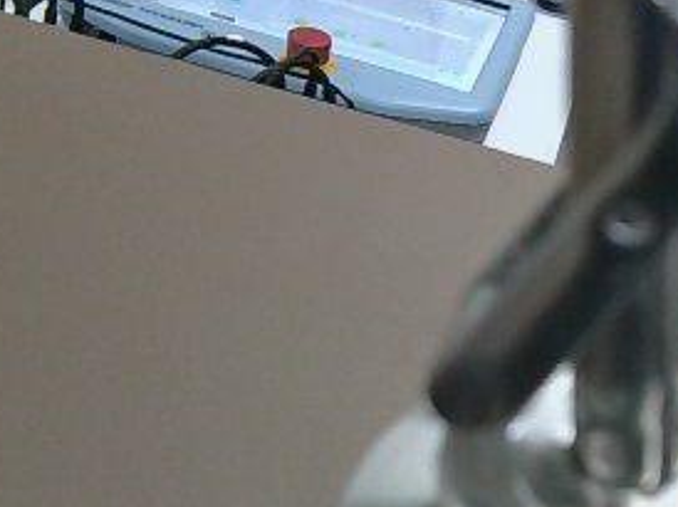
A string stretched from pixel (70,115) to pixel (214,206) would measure 87 millimeters.
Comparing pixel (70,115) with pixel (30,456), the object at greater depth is pixel (70,115).
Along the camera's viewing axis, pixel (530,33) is 888 millimeters out.
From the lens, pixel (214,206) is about 494 millimeters away.
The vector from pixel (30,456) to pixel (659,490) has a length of 254 millimeters.
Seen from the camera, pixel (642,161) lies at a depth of 131 millimeters.
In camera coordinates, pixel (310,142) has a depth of 549 millimeters.
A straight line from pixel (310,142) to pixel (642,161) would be 422 millimeters long.
